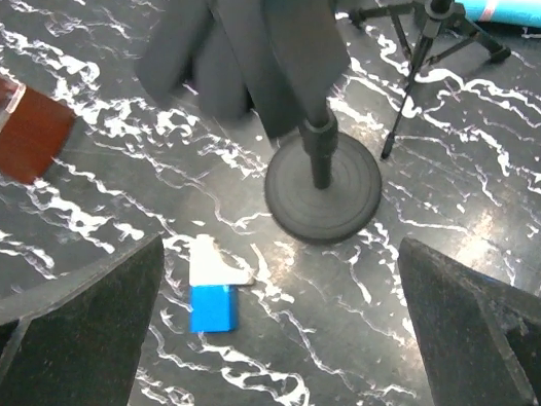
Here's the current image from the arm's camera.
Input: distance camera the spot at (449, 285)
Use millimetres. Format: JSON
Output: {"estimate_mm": 104}
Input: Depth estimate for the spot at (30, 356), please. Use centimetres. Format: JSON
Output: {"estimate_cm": 7.4}
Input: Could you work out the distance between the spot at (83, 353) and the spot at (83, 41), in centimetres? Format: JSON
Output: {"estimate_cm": 45.9}
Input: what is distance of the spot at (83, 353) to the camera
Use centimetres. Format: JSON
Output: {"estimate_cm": 9.3}
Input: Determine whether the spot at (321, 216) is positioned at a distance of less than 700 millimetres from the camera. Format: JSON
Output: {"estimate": true}
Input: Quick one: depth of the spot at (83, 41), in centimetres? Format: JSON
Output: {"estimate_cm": 46.0}
